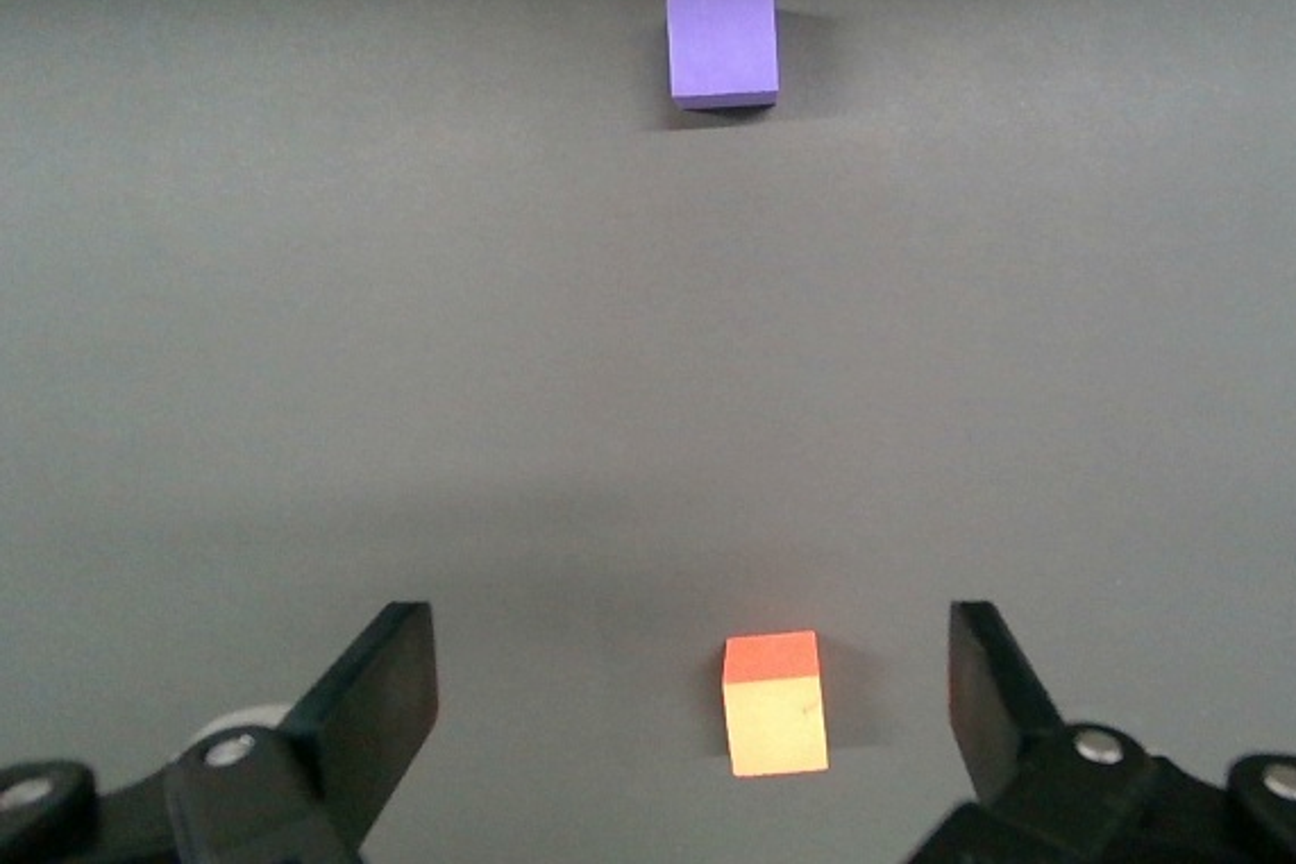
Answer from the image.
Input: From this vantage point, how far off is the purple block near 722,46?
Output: 50.2 cm
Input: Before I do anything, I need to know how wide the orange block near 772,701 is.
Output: 6.2 cm
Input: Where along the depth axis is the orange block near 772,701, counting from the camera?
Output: 54.1 cm
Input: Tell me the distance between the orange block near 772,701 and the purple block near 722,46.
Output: 39.6 cm
